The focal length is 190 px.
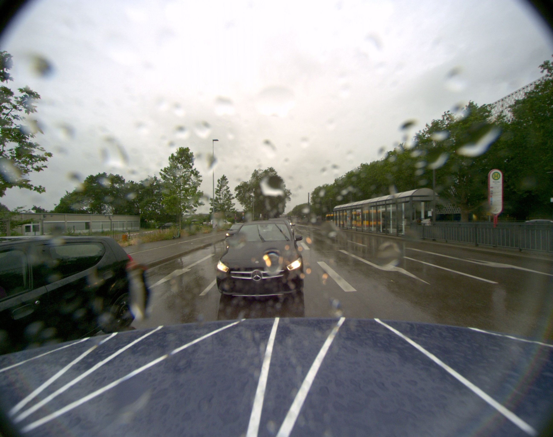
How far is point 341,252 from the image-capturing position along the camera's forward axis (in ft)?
29.9

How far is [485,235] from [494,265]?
3.79 ft

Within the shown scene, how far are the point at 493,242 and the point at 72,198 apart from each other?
82.0 metres

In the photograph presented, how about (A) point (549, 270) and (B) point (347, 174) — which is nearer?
(A) point (549, 270)

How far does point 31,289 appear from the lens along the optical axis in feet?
6.30

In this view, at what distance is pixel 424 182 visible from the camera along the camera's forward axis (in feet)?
131

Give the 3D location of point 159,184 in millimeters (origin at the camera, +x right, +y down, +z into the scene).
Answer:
(-34367, -10512, 56661)

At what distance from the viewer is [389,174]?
36.8 metres

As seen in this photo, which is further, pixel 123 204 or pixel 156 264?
pixel 123 204

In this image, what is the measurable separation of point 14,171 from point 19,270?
31.6 ft

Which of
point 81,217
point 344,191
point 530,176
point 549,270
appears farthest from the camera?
point 344,191

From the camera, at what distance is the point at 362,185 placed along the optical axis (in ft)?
178

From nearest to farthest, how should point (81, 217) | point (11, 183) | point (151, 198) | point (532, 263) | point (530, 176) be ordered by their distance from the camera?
point (532, 263) → point (11, 183) → point (530, 176) → point (81, 217) → point (151, 198)

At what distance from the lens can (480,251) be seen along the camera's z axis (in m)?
7.76

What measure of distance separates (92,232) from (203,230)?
3043cm

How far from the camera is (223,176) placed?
30.0m

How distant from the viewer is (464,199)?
34328 millimetres

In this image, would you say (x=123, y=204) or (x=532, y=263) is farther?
(x=123, y=204)

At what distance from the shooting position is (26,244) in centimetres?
1611

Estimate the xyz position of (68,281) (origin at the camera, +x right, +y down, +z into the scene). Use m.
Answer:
(-2.76, 0.80, 2.56)

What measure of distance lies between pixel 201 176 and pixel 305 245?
1339cm

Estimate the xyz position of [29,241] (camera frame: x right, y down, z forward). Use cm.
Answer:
(-2088, 174, 1634)

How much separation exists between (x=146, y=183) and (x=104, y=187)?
33.5ft
